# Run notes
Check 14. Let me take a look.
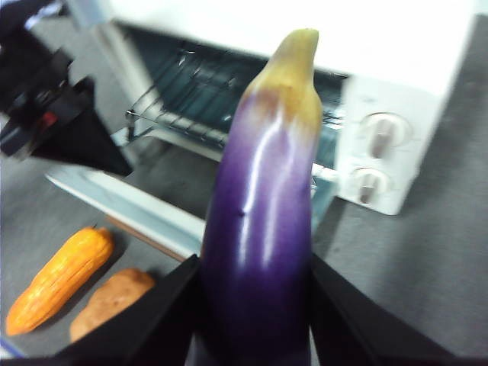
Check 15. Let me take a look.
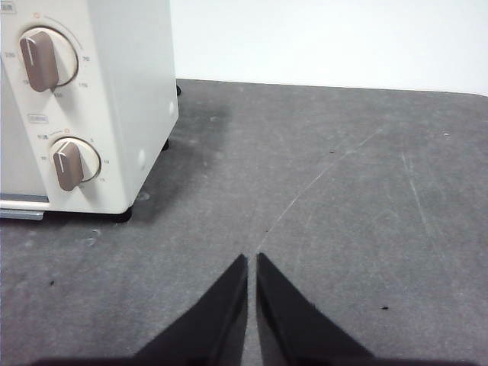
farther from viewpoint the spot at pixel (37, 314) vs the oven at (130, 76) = The oven at (130, 76).
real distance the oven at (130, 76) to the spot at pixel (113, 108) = 4.3 cm.
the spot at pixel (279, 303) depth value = 8.4 cm.
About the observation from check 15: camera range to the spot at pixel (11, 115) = 24.6 cm.
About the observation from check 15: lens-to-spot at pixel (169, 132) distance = 40.9 cm.
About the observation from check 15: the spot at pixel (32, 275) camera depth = 26.5 cm.
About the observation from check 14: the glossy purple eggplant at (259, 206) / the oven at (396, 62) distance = 21.3 cm.
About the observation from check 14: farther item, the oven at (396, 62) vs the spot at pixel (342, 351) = The oven at (396, 62).
